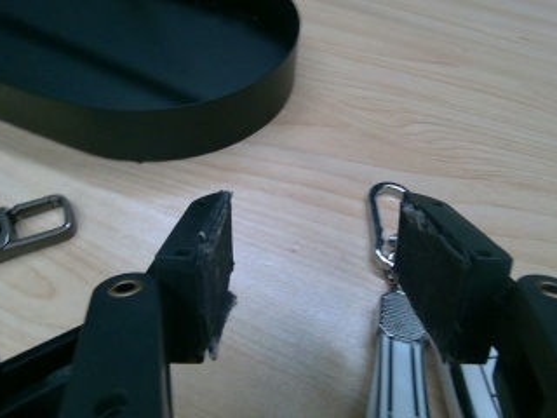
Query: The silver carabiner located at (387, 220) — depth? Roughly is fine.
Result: 164 mm.
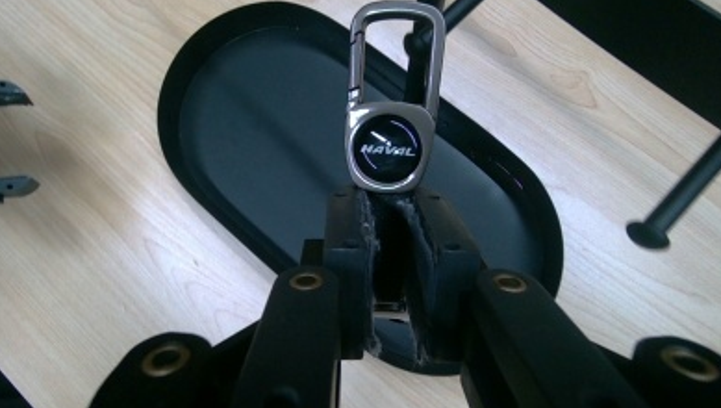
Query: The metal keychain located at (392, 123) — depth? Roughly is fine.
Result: 90 mm.
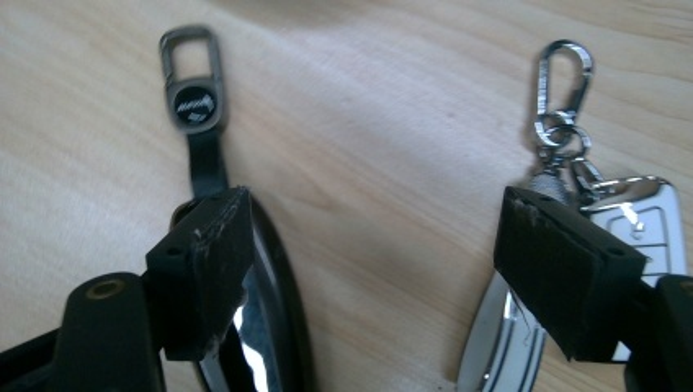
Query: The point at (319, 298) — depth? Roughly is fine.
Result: 134 mm.
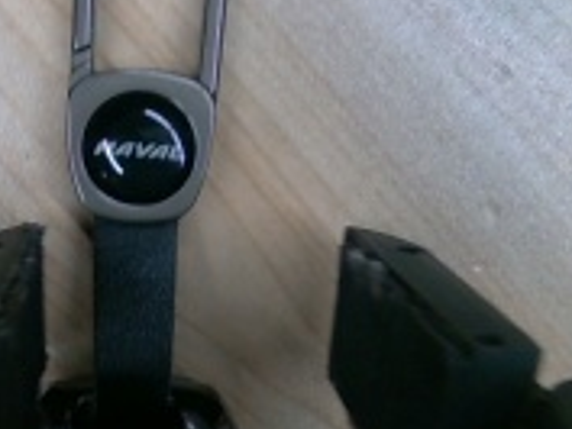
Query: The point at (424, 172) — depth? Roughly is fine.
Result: 115 mm.
